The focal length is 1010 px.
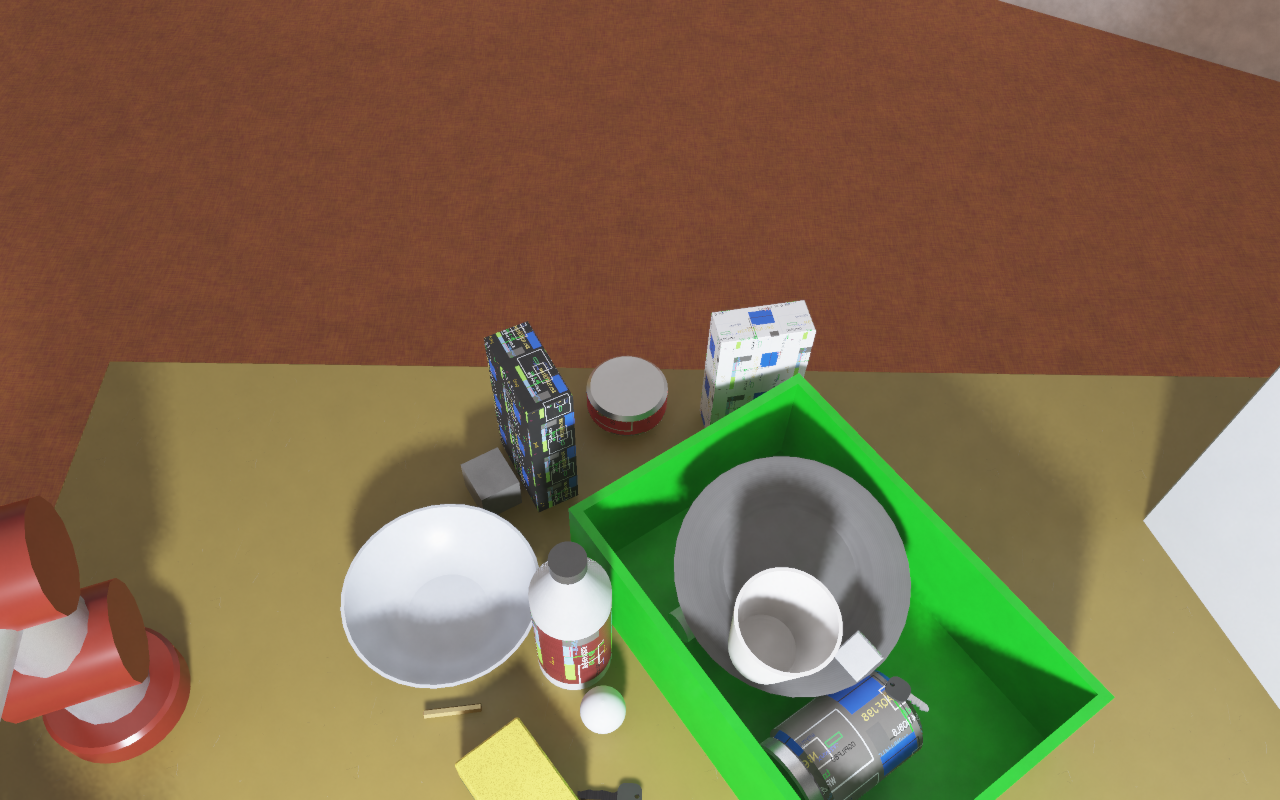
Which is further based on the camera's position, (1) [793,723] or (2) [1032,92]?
(2) [1032,92]

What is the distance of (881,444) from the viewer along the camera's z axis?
106.3 cm

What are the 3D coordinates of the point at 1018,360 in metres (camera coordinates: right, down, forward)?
(0.797, -0.083, 2.135)

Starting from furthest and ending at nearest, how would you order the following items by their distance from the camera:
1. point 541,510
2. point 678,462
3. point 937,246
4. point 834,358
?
point 937,246, point 834,358, point 541,510, point 678,462

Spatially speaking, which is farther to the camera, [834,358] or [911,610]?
[834,358]

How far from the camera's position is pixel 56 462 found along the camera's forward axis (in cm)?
193.8

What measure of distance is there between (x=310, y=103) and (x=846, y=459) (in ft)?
6.795

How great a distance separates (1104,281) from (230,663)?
2.020 m

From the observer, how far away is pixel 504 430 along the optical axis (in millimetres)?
1004

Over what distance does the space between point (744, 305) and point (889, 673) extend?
4.482 feet

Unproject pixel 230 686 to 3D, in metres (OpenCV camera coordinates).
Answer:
(-0.363, 0.254, 0.899)

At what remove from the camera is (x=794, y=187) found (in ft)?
7.949

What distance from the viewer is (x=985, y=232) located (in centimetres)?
235.1

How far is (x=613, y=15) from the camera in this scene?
110.29 inches

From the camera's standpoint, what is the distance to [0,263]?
2.226 m

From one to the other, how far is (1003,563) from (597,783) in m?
0.442

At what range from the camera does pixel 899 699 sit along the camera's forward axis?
0.816 metres
